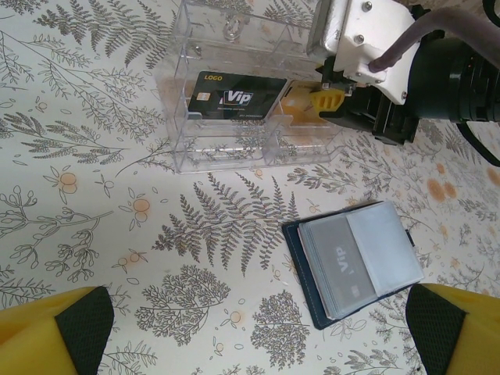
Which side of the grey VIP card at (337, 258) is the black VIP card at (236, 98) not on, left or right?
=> right
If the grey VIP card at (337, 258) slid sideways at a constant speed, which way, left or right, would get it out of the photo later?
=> left
